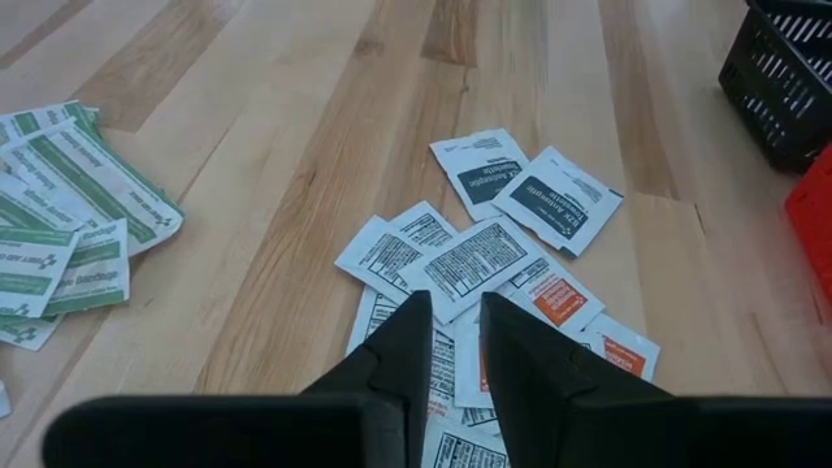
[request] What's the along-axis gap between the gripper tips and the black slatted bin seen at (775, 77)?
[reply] In the pointing direction, the distance still to close between the jaws and the black slatted bin seen at (775, 77) is 167 millimetres.
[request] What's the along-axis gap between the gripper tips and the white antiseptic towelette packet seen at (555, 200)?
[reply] In the pointing direction, the distance still to close between the jaws and the white antiseptic towelette packet seen at (555, 200) is 115 millimetres.
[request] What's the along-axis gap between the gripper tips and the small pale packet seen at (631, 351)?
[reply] In the pointing direction, the distance still to close between the jaws and the small pale packet seen at (631, 351) is 51 millimetres.
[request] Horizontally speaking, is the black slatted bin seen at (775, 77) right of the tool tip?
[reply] yes
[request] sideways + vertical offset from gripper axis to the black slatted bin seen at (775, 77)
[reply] In gripper coordinates, pointing the fingers straight at the black slatted bin seen at (775, 77) calls for a shift of 201 millimetres right and 55 millimetres up.
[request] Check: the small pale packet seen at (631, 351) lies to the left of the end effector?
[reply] no
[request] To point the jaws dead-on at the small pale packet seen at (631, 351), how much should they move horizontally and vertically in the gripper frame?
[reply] In the tool frame, pointing the fingers straight at the small pale packet seen at (631, 351) calls for a shift of 80 millimetres right and 52 millimetres down.
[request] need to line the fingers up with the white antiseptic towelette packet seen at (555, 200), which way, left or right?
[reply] To line up with the white antiseptic towelette packet seen at (555, 200), the gripper must shift right.
